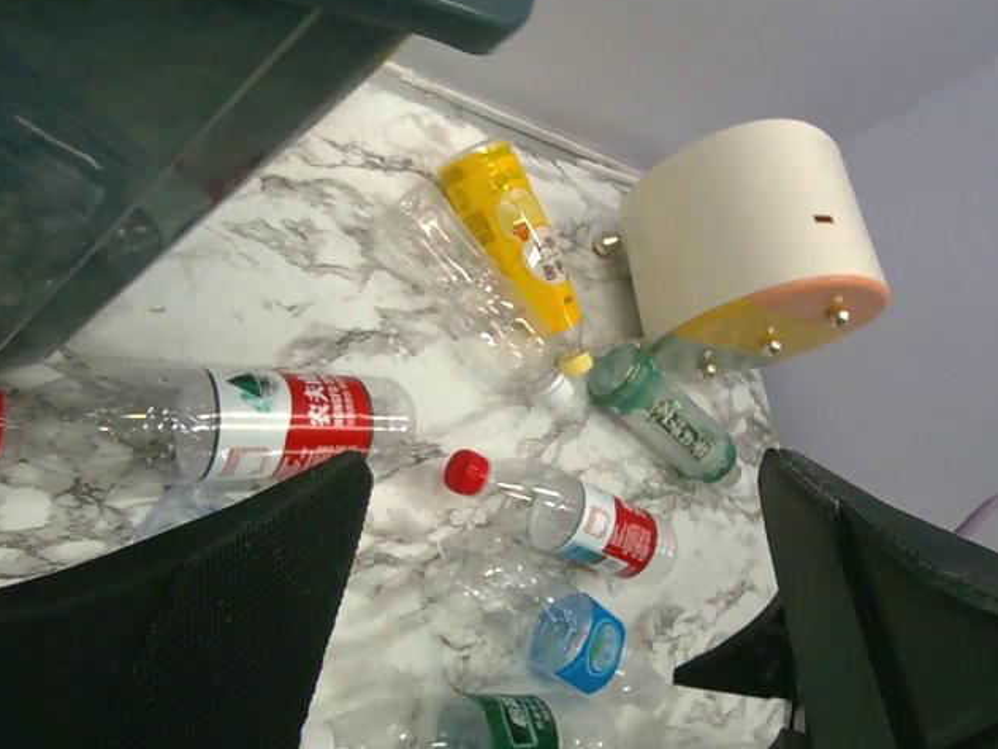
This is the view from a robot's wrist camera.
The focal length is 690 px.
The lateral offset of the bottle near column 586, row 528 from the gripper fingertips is 2 millimeters right.
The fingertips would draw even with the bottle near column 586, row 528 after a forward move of 171 millimeters.
